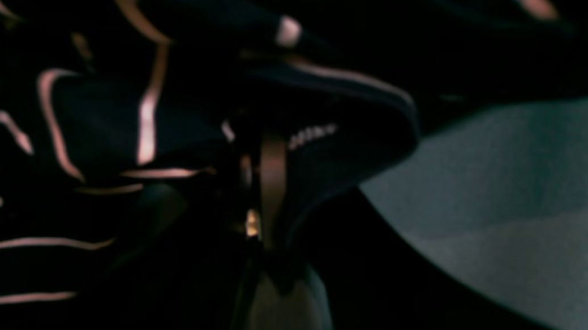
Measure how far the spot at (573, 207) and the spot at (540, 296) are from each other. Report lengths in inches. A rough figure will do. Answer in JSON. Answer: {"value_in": 1}
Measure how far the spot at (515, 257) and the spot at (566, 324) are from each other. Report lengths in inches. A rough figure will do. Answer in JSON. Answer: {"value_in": 1}
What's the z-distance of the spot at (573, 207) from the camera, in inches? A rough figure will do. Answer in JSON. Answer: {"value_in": 3}
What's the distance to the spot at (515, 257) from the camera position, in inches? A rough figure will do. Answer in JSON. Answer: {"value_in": 3}
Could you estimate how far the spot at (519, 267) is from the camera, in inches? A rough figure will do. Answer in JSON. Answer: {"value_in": 3}
